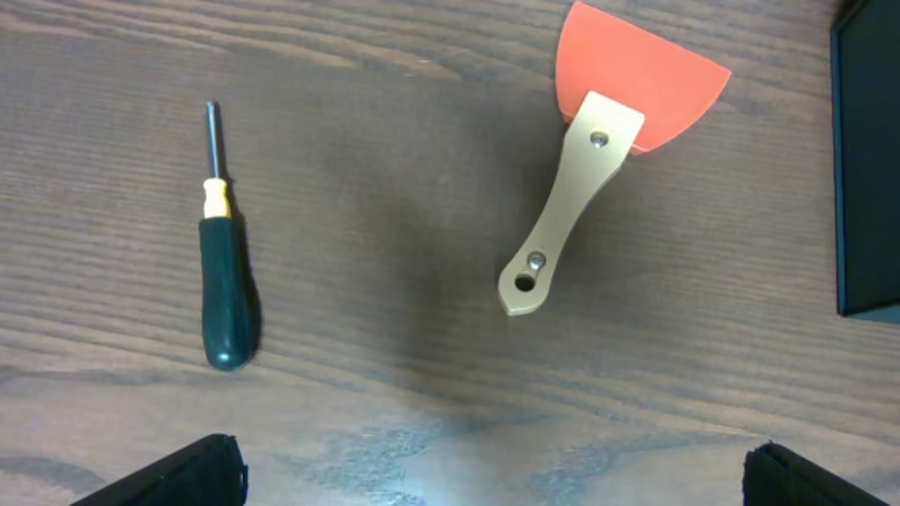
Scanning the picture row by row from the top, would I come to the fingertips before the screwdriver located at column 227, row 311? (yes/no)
No.
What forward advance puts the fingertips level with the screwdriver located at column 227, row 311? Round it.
Approx. 14 cm.
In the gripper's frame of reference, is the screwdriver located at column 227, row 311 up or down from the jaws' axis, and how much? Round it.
Down 5 cm.
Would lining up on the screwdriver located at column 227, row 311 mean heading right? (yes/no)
No.
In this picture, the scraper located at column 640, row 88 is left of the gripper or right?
Right.
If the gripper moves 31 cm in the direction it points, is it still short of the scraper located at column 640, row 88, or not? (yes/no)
No.
